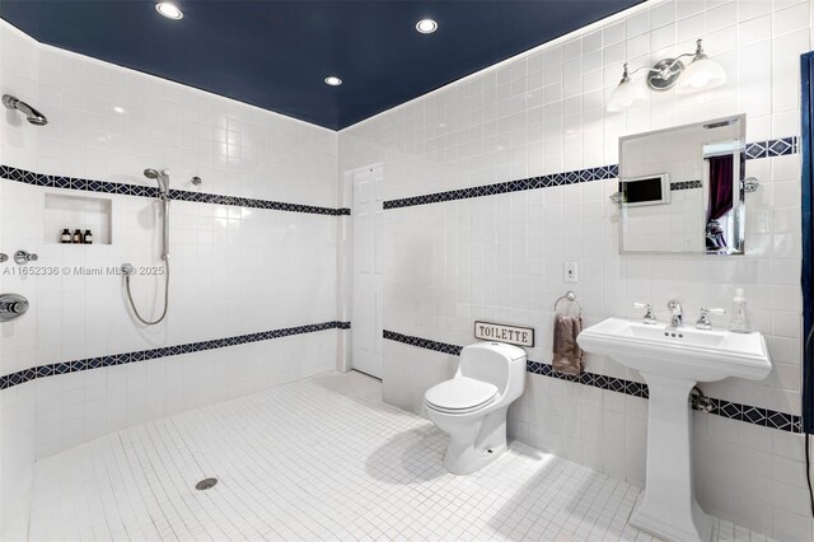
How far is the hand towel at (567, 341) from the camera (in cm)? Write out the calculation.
Endpoints: (570, 315), (567, 375)
True span ≈ 35.4 cm
Apparent span = √((570 − 567)² + (375 − 315)²) = 60 px
Focal length ≈ 370 px
Distance = focal length × true span / apparent span = 370 × 35.4 / 60 = 218.3 cm
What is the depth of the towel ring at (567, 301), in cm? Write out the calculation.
Endpoints: (554, 305), (580, 305)
True span ≈ 16.0 cm
Apparent span = 580 − 554 = 26 px
Distance = focal length × true span / apparent span = 370 × 16.0 / 26 = 227.7 cm
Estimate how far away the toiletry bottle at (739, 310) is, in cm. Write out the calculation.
Endpoints: (736, 288), (743, 333)
True span ≈ 20.6 cm
Apparent span = √((743 − 736)² + (333 − 288)²) = 46 px
Distance = focal length × true span / apparent span = 370 × 20.6 / 46 = 165.7 cm
